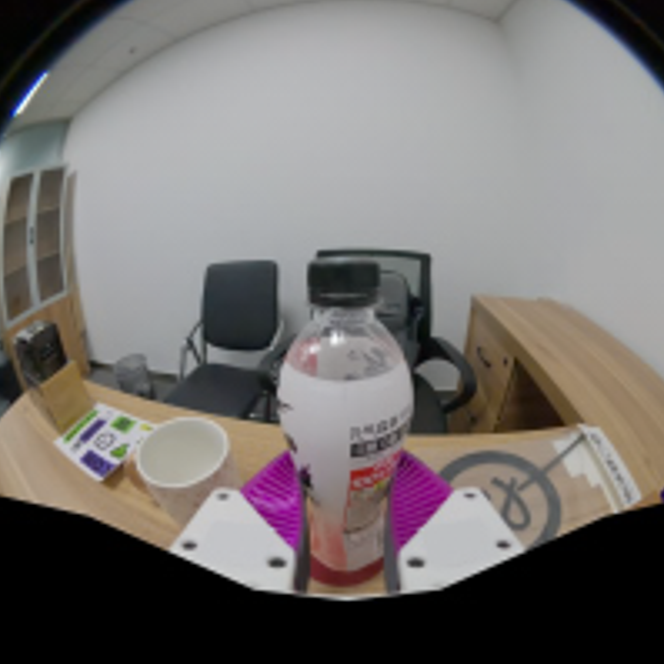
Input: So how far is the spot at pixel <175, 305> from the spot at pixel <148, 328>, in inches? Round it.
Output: 13 in
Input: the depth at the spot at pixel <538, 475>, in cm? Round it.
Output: 24 cm
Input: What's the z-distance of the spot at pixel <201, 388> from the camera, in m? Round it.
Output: 1.09 m
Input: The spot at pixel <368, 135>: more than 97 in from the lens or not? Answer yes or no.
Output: no
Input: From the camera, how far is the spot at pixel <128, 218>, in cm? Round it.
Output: 144 cm
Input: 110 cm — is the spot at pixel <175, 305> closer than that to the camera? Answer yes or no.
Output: no
